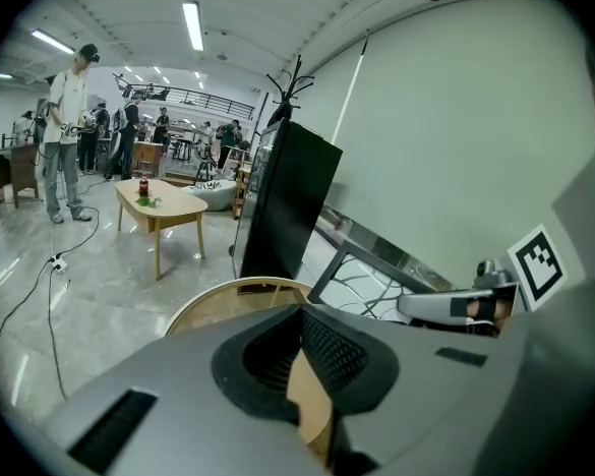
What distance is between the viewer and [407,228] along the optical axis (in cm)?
64.8

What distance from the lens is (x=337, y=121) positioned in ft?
3.772

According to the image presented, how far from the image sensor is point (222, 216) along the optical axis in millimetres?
2036

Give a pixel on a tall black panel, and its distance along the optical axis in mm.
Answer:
(286, 204), 808 mm

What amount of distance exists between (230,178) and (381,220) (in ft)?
9.297

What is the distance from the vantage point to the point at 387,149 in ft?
2.453

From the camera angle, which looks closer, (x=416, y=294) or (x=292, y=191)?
(x=416, y=294)

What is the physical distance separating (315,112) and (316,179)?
4.392ft

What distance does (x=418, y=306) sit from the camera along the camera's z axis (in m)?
0.130

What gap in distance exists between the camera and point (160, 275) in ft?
2.762

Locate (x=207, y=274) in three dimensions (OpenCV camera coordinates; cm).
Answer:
(-66.2, 27.1, 104.4)

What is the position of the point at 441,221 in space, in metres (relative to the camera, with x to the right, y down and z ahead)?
(0.613, -0.066, 0.507)

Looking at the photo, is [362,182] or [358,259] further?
[362,182]

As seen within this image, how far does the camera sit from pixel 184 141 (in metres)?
3.837

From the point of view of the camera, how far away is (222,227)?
176.0 cm

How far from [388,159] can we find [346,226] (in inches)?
26.46

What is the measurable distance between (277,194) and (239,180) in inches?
64.60

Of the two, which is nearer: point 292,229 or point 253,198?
point 253,198
